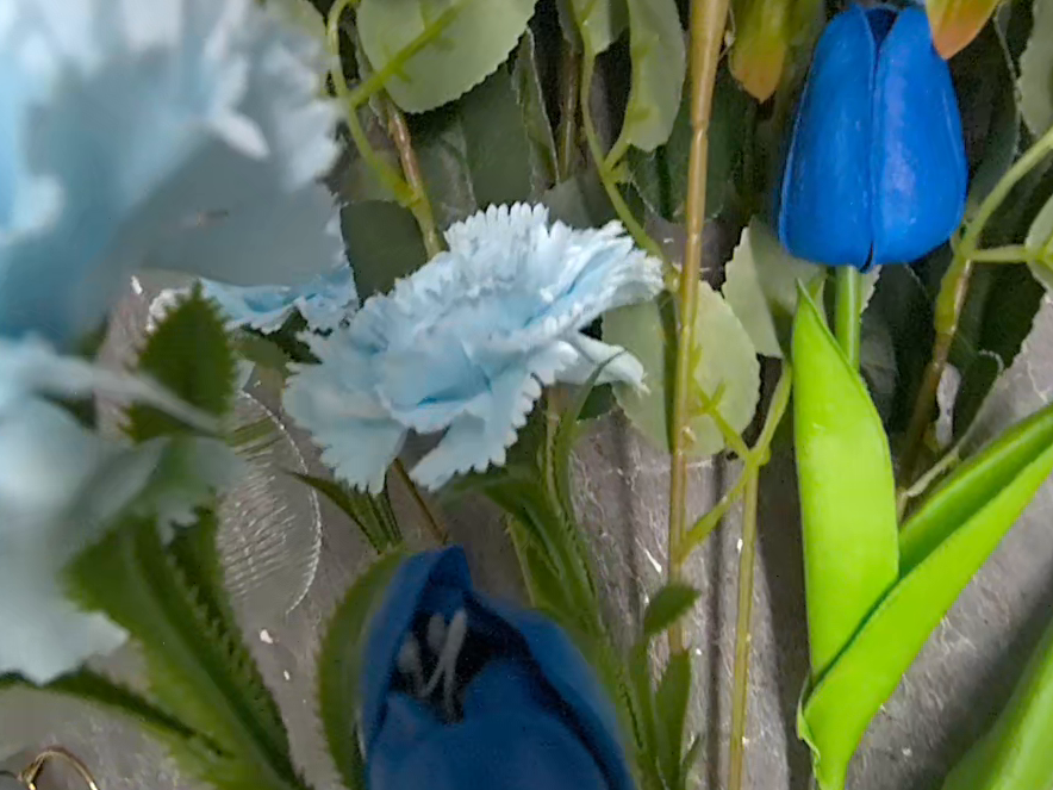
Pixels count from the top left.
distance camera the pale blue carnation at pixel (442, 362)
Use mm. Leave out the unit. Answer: 136
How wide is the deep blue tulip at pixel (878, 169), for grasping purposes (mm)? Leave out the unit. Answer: 29
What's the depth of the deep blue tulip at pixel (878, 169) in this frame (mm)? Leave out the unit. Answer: 139
